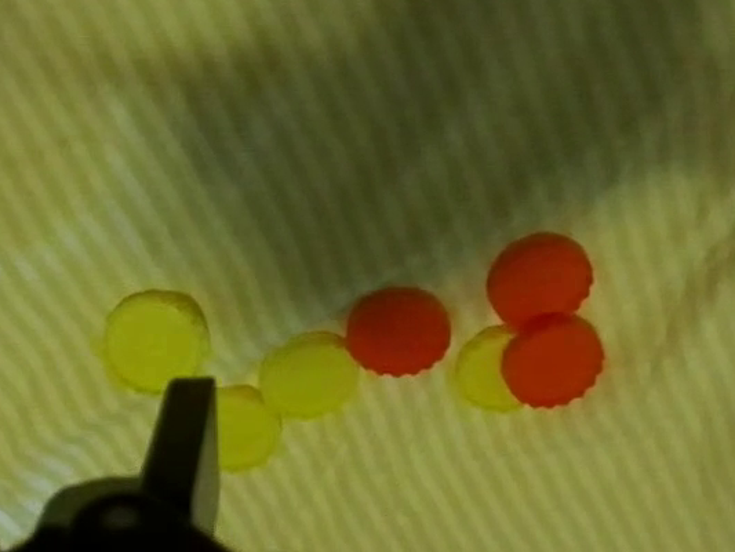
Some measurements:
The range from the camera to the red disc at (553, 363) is 317mm.
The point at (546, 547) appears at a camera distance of 355mm.
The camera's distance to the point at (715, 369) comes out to 316mm.
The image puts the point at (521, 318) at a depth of 311mm.
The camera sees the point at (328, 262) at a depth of 296mm.
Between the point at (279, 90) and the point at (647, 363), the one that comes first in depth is the point at (279, 90).
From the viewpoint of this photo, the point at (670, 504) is 349mm away.
